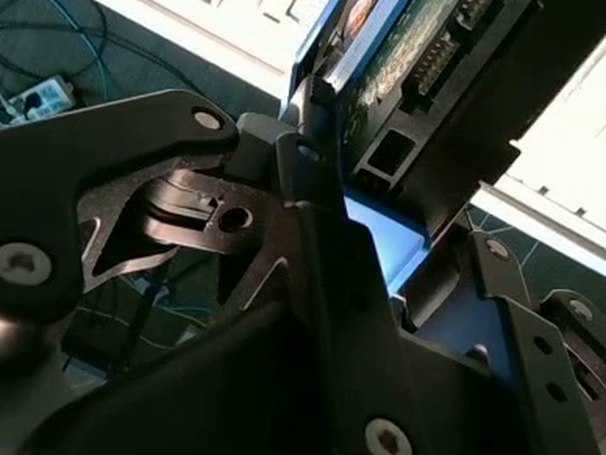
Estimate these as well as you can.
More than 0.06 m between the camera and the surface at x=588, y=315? Yes.
